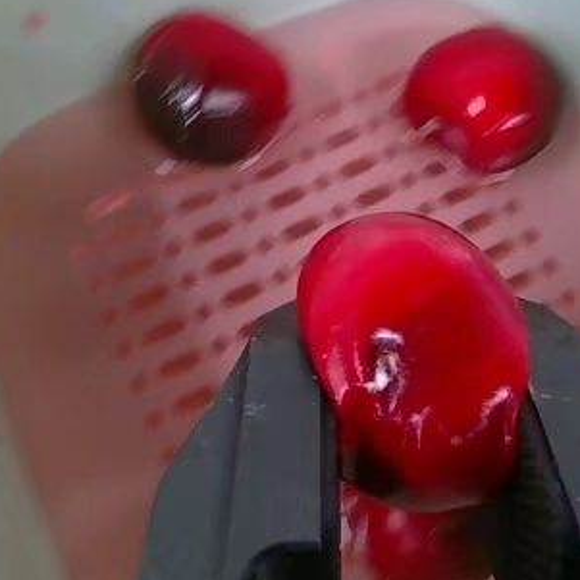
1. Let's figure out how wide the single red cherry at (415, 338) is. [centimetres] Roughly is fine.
2 cm
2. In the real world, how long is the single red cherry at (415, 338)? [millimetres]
31 mm
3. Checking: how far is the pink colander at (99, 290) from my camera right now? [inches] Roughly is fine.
6 in
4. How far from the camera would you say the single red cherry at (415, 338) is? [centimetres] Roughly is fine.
7 cm
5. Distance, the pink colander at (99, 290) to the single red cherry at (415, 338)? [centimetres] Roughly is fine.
10 cm
